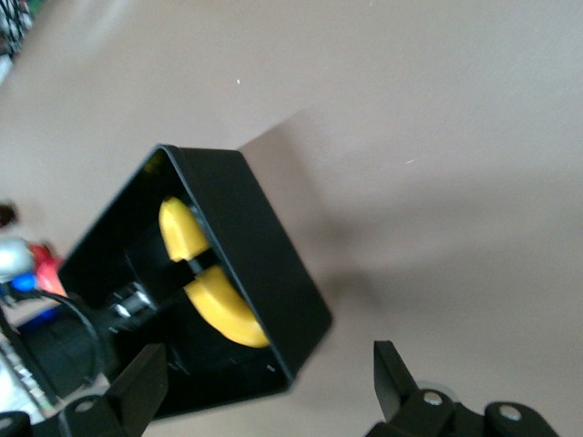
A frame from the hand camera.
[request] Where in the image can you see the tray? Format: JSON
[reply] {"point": [255, 245]}
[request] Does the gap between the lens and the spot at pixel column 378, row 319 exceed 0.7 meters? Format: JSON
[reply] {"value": false}
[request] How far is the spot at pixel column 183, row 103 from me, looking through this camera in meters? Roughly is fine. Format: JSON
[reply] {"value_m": 0.41}
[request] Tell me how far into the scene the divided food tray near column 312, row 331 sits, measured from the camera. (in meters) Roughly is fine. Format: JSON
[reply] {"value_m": null}
